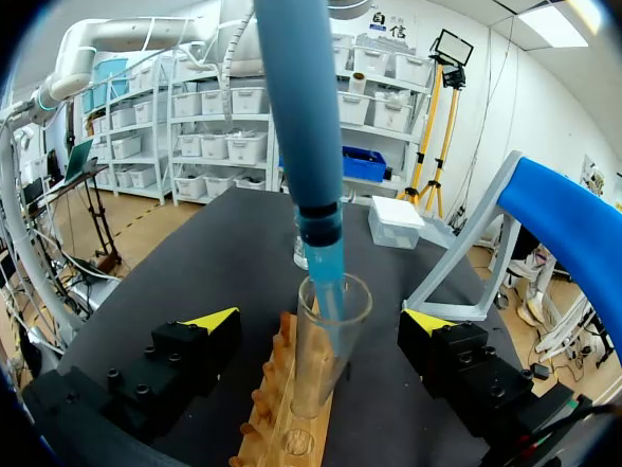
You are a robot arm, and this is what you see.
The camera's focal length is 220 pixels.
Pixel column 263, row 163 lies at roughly 179 centimeters from the camera.
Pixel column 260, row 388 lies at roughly 19 centimeters from the camera.
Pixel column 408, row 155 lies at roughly 194 centimeters from the camera.
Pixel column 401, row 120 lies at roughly 143 centimeters from the camera.
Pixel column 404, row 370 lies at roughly 22 centimeters from the camera.
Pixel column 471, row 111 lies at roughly 162 centimeters from the camera.
